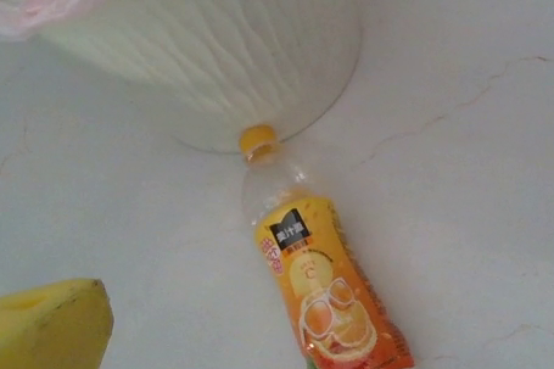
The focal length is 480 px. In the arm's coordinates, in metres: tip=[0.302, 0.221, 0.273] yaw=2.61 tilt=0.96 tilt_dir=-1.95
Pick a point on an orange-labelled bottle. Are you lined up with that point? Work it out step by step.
Orange-labelled bottle: at (331, 309)
Going straight down, the gripper lands at: (423, 357)
Error right in the picture ≈ -0.049 m
Error up in the picture ≈ 0.024 m
Picture right, in the arm's axes = (cos(yaw), sin(yaw)) = (cos(2.61), sin(2.61)) = (-0.862, 0.507)
Picture up, in the arm's axes = (-sin(yaw), cos(yaw)) = (-0.507, -0.862)
Move = error right · picture right + error up · picture up = -0.049 · (-0.862, 0.507) + 0.024 · (-0.507, -0.862) = (0.030, -0.046) m
New position = tip + move = (0.302, 0.221) + (0.030, -0.046) = (0.332, 0.175) m
Length of the move = √(0.030² + (-0.046)²) = 0.055 m
Lined up (within 0.02 m)? 0.055 ≥ 0.02, so no
